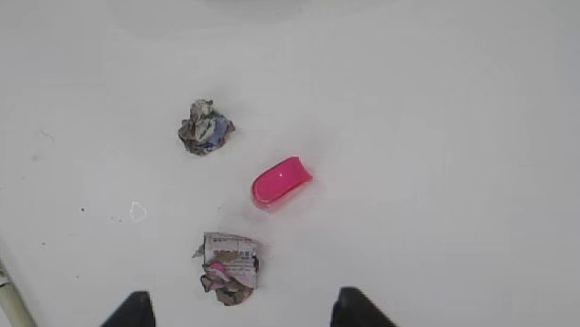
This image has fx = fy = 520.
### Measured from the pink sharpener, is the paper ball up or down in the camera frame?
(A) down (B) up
A

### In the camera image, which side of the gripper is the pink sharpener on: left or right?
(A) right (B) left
A

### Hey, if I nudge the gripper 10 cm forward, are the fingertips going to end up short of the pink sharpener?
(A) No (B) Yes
B

